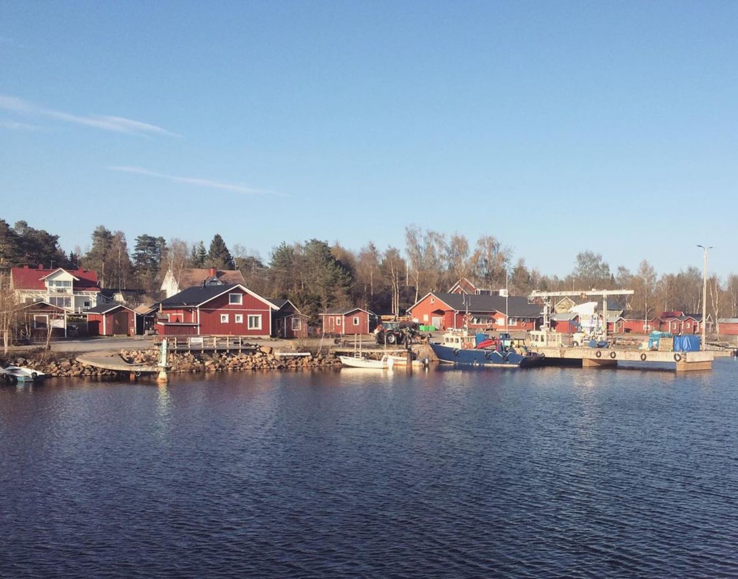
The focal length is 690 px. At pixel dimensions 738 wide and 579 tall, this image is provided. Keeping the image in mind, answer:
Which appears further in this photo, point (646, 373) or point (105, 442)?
point (646, 373)

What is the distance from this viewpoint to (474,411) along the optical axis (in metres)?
35.0

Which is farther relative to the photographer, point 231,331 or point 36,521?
point 231,331

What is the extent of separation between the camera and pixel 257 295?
207 feet

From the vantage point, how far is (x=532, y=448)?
26844 mm

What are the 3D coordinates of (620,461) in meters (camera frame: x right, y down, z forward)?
(9.02, 6.18, 24.88)

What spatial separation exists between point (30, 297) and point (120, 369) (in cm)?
2803

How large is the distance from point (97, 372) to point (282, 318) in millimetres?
20684

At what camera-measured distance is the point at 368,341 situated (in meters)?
64.8

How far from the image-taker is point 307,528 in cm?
1802

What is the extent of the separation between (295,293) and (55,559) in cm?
6016

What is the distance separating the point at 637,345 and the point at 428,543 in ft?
183

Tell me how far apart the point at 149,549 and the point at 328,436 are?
12.3 metres

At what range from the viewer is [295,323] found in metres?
65.3

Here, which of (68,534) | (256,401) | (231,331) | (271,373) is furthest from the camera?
(231,331)

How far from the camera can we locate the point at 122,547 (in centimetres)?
1677

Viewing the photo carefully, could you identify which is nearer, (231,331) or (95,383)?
(95,383)

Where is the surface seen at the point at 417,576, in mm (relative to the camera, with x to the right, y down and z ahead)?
(1058, 6302, 15211)

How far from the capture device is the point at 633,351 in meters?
56.9

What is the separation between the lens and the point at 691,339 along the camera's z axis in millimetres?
58031

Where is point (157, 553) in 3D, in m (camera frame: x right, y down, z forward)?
(-5.01, 6.25, 16.45)

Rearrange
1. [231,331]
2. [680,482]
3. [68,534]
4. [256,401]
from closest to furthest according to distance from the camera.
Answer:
[68,534] < [680,482] < [256,401] < [231,331]

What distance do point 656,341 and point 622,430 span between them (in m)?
32.7
